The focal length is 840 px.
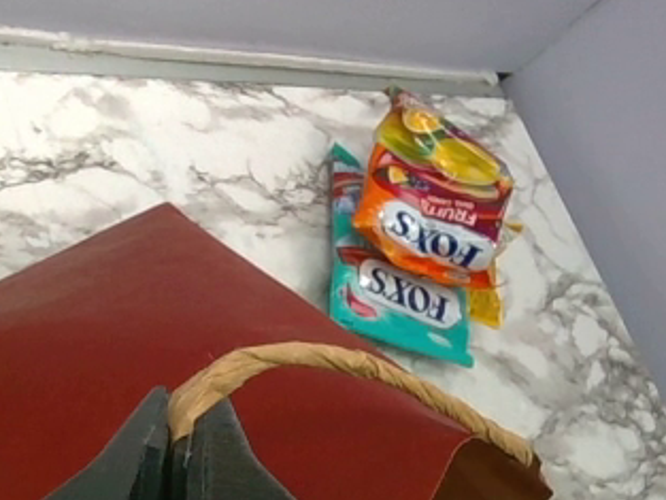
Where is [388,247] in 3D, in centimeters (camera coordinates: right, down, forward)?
(3.9, -0.1, 61.7)

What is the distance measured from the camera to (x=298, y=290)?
61.3cm

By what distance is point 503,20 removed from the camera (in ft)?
2.851

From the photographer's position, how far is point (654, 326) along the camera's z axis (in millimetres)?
882

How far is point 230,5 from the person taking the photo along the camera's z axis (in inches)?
25.92

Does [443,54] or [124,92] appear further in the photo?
[443,54]

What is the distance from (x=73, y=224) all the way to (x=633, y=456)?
54.5 centimetres

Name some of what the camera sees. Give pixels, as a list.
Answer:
- looped handle (350, 360)

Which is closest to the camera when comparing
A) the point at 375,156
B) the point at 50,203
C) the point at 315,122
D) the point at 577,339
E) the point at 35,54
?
the point at 50,203

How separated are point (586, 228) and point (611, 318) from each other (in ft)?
0.343

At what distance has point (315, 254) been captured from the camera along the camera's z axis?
644 millimetres

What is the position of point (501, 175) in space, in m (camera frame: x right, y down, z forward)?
(0.126, -0.056, 0.662)

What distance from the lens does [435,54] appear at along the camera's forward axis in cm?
87.3

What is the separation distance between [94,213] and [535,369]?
414 mm

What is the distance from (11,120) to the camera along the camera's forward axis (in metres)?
0.525

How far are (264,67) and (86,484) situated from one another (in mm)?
648

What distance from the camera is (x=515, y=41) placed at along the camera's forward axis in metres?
0.926

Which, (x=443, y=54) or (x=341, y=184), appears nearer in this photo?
(x=341, y=184)
